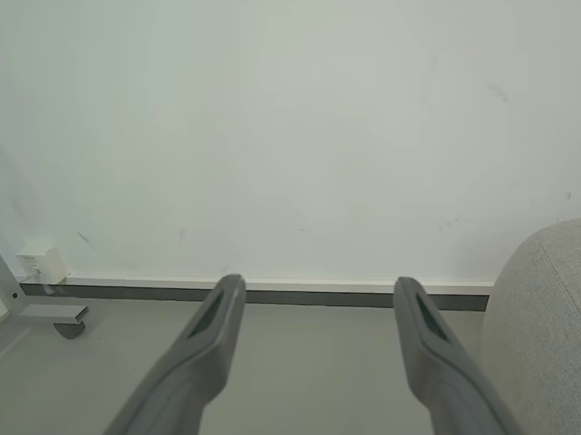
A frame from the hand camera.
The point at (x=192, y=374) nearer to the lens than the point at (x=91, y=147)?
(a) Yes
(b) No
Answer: a
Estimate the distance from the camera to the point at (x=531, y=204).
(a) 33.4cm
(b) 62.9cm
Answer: b
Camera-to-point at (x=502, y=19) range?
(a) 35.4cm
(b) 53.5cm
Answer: b
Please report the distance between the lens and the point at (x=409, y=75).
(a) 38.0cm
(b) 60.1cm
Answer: b
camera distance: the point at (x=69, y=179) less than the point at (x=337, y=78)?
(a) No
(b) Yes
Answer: a
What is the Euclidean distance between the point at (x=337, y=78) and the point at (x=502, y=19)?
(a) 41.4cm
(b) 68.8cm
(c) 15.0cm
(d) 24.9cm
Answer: d
